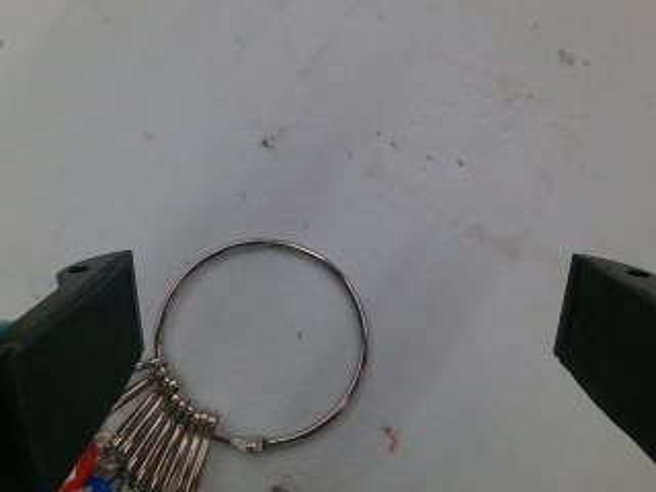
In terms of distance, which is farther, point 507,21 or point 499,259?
point 507,21

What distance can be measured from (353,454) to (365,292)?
0.210ft

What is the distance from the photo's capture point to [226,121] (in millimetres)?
206

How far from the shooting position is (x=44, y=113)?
0.208 meters

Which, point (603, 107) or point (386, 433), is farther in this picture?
point (603, 107)

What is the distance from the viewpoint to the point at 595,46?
21.2 centimetres

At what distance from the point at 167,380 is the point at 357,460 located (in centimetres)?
8.2

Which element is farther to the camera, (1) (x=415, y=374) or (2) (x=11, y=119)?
(2) (x=11, y=119)

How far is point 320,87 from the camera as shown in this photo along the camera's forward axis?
20.9cm

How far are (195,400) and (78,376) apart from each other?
11.8 centimetres

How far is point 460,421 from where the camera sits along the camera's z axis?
17.7 cm

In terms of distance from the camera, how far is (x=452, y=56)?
8.35 inches

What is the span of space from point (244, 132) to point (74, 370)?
6.08 inches

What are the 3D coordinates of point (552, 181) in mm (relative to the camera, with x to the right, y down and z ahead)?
(97, -28, 198)

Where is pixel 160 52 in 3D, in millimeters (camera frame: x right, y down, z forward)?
(-82, -96, 214)

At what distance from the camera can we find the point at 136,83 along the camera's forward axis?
0.211 m

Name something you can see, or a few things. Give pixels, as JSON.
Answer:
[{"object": "key ring", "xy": [265, 343]}]

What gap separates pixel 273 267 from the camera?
191mm
